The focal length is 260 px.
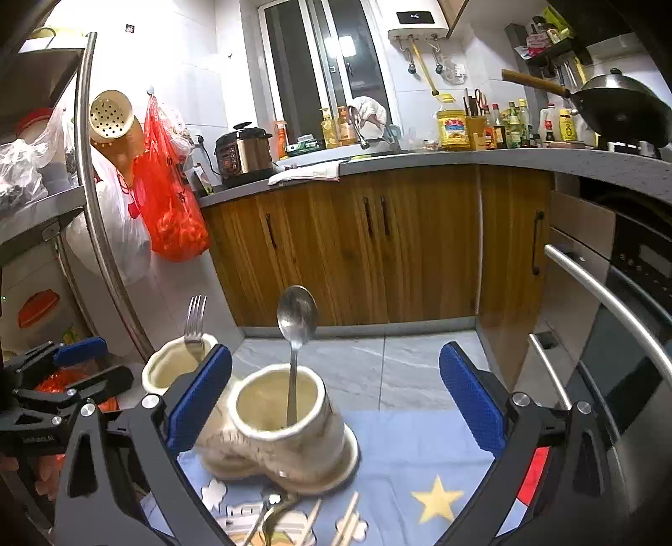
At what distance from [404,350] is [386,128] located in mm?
1076

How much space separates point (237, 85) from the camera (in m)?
1.153

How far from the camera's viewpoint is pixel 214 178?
3.812 feet

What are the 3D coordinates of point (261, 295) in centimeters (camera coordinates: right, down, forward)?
(-34.1, 9.7, 119.8)

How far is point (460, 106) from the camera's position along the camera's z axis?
39.54 inches

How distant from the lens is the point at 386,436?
0.240 m

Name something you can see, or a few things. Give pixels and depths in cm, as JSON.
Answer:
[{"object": "spoon", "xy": [296, 324], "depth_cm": 21.0}]

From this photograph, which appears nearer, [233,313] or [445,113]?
[445,113]

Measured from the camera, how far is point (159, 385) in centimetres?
18.1

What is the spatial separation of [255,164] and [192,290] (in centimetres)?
64.4

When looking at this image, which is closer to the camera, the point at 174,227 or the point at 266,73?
the point at 174,227

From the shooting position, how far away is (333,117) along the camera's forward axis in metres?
1.358

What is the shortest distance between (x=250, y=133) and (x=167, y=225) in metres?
0.579

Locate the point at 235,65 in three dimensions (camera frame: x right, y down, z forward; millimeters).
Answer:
(-588, -1271, 1092)

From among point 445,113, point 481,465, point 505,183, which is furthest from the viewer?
point 445,113

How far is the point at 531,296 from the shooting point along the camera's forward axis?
50.0 cm

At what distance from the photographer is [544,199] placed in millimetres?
392

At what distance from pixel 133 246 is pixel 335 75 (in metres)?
1.511
